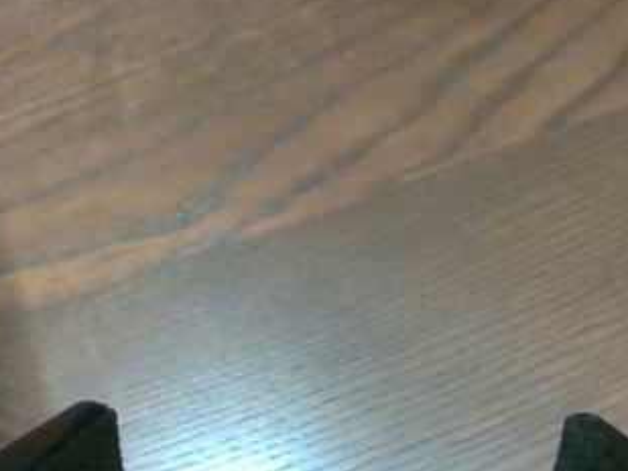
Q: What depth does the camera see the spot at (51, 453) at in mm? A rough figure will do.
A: 85
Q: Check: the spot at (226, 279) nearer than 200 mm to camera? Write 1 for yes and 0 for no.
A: 0
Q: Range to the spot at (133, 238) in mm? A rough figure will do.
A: 297
